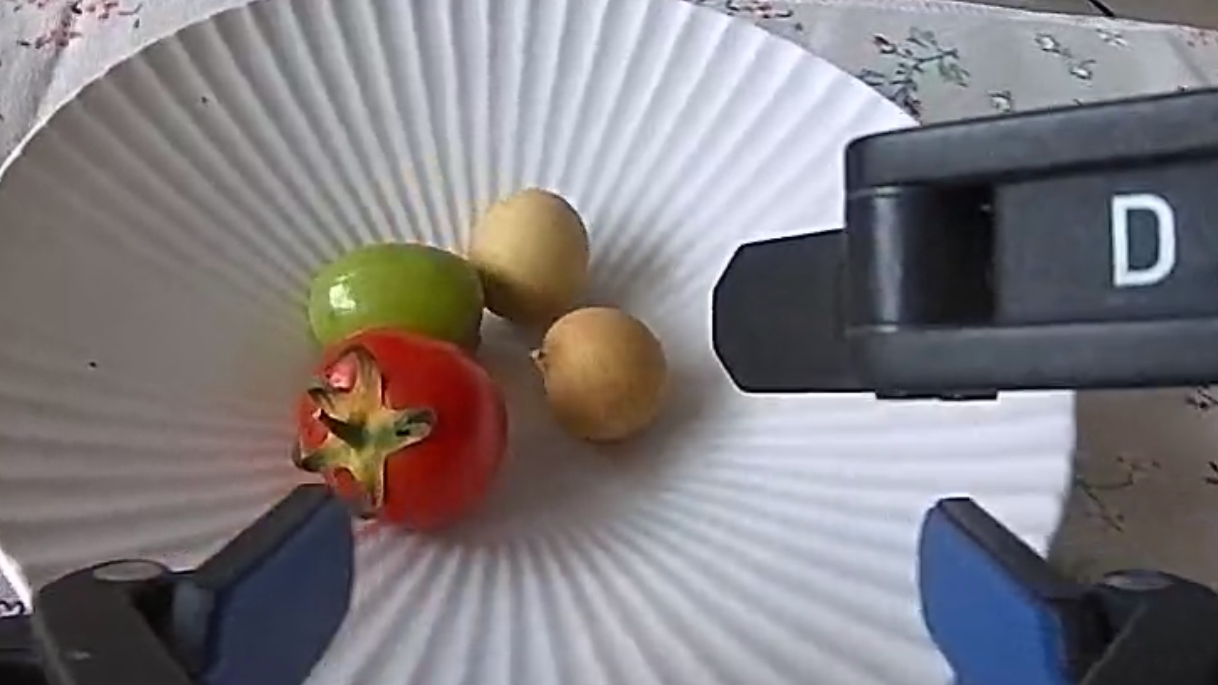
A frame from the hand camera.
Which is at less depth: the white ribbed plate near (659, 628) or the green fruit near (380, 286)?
white ribbed plate
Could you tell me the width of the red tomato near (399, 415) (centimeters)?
3.6
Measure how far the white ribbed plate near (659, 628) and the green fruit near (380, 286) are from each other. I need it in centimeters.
8.4
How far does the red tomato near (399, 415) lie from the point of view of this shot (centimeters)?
20.2
